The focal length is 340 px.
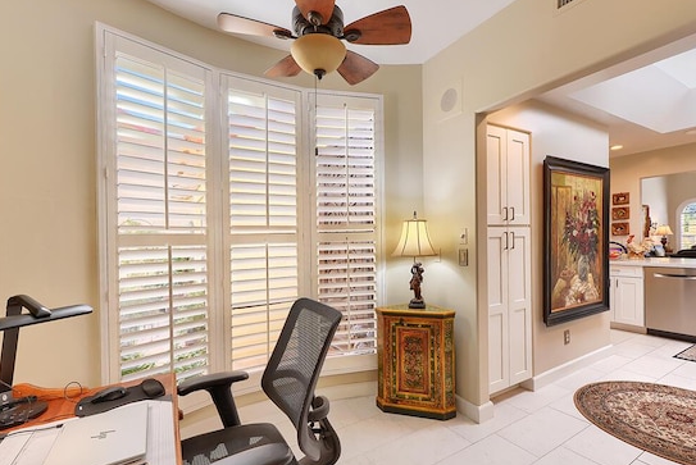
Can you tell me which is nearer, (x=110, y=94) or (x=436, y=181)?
(x=110, y=94)

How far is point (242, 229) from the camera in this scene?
2570mm

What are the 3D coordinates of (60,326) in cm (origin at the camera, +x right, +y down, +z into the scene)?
(-151, 50, 191)

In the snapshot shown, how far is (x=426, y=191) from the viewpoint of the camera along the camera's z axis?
301cm

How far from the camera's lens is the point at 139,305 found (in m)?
2.12

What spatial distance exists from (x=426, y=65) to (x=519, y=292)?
6.91ft

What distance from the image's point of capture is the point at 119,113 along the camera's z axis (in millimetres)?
2067

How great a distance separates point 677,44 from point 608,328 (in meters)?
2.98

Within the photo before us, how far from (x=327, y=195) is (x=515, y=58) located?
1610mm

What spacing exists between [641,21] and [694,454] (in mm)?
2546

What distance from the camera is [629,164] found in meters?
5.20

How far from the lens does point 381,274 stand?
2.96m

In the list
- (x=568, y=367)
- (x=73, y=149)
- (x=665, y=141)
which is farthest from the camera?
(x=665, y=141)

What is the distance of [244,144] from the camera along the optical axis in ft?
8.37

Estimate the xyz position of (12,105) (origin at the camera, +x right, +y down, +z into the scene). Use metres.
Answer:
(-1.58, -0.60, 1.75)

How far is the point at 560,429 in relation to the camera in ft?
7.67

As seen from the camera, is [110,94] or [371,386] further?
[371,386]

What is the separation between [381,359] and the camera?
8.91ft

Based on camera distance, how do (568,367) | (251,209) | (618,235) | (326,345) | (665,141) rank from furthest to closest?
1. (618,235)
2. (665,141)
3. (568,367)
4. (251,209)
5. (326,345)

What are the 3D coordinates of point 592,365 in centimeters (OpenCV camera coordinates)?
(254, 138, 339)

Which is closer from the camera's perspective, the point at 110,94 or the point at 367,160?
the point at 110,94

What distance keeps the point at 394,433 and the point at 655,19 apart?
2.73 m

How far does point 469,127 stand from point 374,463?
235cm
